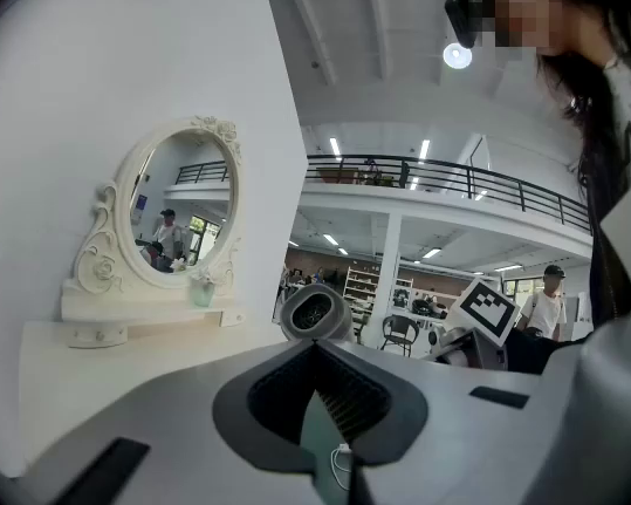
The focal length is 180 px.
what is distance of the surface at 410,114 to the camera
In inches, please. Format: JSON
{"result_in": 121.7}
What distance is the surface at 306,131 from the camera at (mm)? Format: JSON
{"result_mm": 4427}
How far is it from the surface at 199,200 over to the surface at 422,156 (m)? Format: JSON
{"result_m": 5.487}
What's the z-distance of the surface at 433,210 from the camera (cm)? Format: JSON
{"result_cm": 267.6}
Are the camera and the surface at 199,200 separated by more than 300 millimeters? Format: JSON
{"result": true}
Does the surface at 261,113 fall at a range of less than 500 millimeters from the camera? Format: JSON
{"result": false}
